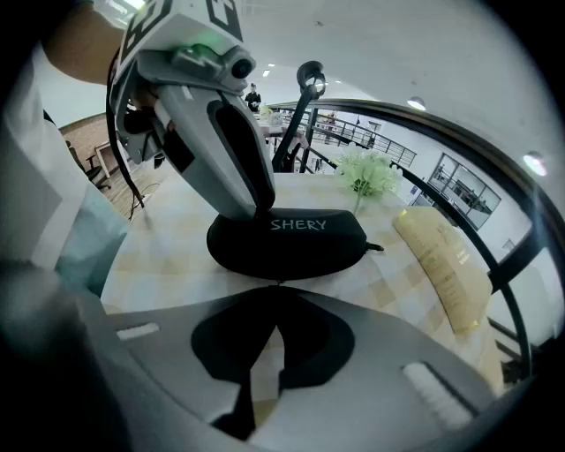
Q1. Estimate depth: the case @ [290, 240].
A1. About 10 centimeters.

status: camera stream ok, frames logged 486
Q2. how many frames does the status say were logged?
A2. The status says 486 frames were logged.

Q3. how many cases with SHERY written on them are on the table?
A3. Just one

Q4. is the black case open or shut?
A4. Shut

Q5. For this image, determine the depth of the surface at [383, 176].
A5. About 24 centimeters.

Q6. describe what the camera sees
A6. A gripper's jaws are in the foreground facing a black SHERY case on a checkered tablecloth, with a second handheld gripper touching the case, a pale green plant and a yellowish packet nearby, and a railing behind.

